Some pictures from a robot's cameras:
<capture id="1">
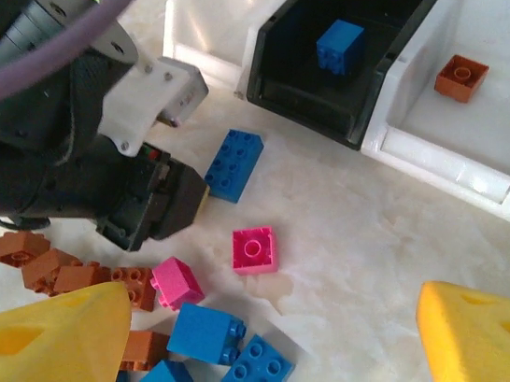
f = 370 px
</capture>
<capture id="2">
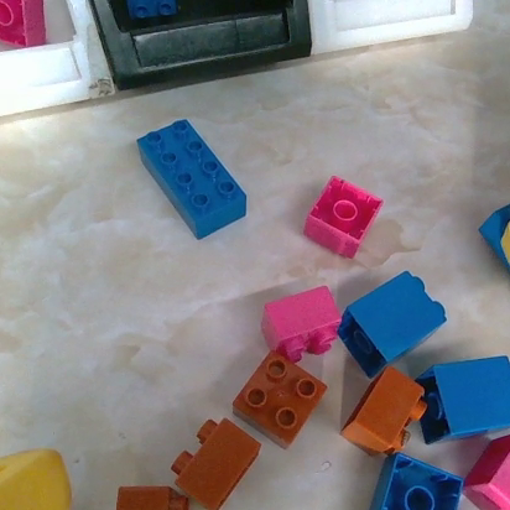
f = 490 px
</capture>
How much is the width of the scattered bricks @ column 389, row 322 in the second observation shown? roughly 3 cm
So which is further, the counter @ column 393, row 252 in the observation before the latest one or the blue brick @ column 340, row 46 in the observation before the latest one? the blue brick
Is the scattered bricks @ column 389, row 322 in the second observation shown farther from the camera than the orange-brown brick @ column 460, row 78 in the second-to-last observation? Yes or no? no
